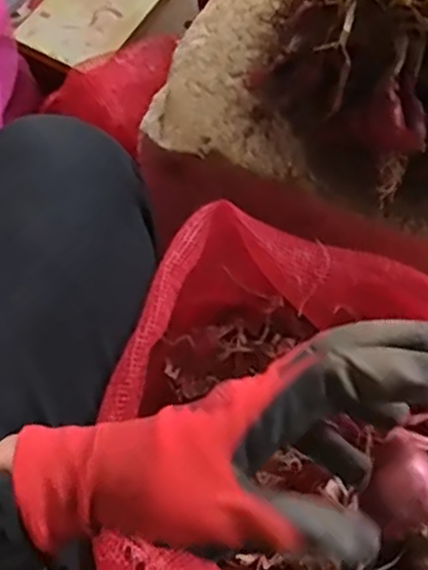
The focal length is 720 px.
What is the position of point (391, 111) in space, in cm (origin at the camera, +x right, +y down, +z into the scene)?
(13.0, -12.7, 51.7)

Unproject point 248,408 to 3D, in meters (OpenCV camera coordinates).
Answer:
(0.015, 0.052, 0.303)

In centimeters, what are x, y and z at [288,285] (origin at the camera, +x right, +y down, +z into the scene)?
(5.6, 0.0, 54.2)

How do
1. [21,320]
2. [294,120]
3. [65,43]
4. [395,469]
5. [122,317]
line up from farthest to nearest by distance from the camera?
[65,43] → [294,120] → [122,317] → [21,320] → [395,469]

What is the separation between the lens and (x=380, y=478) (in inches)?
11.87

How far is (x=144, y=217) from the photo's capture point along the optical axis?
0.49m

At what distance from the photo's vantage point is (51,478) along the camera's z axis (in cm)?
30.1

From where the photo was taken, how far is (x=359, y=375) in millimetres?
294

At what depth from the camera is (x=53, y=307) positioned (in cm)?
43.3

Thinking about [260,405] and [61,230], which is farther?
[61,230]

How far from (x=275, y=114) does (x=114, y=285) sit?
0.802 feet

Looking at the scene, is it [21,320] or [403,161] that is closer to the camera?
[21,320]

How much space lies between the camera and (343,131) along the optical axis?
0.56 m

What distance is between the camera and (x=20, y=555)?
0.30 metres

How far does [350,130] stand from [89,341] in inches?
10.41

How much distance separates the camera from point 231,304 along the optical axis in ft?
2.01

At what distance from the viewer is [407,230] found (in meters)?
0.57

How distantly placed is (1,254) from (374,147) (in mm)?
285

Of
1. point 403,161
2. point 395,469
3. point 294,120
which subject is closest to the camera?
point 395,469

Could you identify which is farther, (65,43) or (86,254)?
(65,43)

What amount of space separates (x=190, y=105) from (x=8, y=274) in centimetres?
27.8

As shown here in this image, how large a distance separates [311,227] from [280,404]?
0.36 metres

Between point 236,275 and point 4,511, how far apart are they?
318mm
